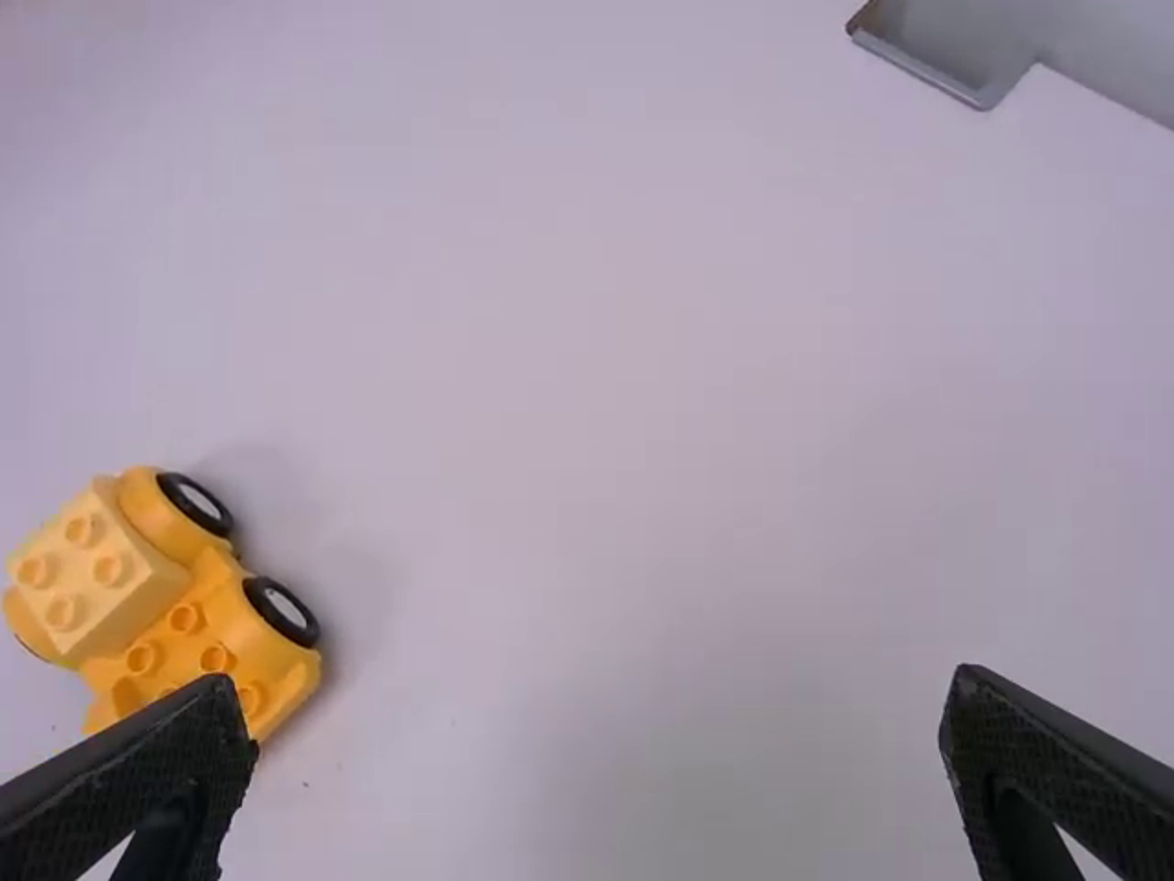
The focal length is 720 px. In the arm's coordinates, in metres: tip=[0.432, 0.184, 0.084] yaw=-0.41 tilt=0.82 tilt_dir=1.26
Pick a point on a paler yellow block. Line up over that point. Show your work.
Paler yellow block: pixel (92, 575)
Going straight down, the gripper lands at: (639, 716)
Gap right in the picture ~ -0.145 m
Gap up in the picture ~ 0.035 m
Picture right, in the arm's axes = (cos(yaw), sin(yaw)) = (cos(-0.41), sin(-0.41)) = (0.917, -0.399)
Picture up, in the arm's axes = (-sin(yaw), cos(yaw)) = (0.399, 0.917)
Move = gap right * picture right + gap up * picture up = -0.145 * (0.917, -0.399) + 0.035 * (0.399, 0.917) = (-0.119, 0.090) m
Target = tip + move = (0.432, 0.184) + (-0.119, 0.090) = (0.313, 0.274) m
Distance to move = sqrt((-0.119)**2 + 0.090**2) = 0.149 m
Lined up before moving (within 0.02 m)? 0.149 >= 0.02, so no
